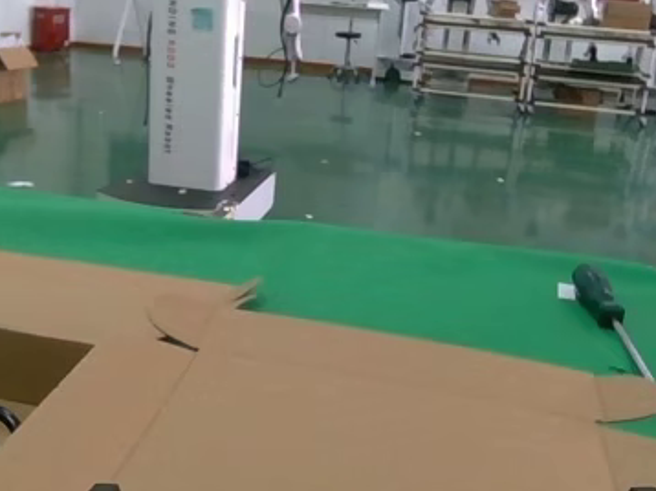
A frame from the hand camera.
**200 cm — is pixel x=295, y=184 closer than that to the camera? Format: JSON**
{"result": false}

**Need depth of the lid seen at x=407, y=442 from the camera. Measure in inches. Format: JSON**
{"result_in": 16.3}

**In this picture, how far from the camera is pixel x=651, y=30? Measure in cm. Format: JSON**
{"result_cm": 565.8}

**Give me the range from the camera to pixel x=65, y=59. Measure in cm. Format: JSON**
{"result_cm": 671.0}

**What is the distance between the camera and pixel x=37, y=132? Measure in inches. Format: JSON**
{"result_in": 173.4}

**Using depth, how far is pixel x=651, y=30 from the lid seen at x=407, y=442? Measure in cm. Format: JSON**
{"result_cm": 611.0}

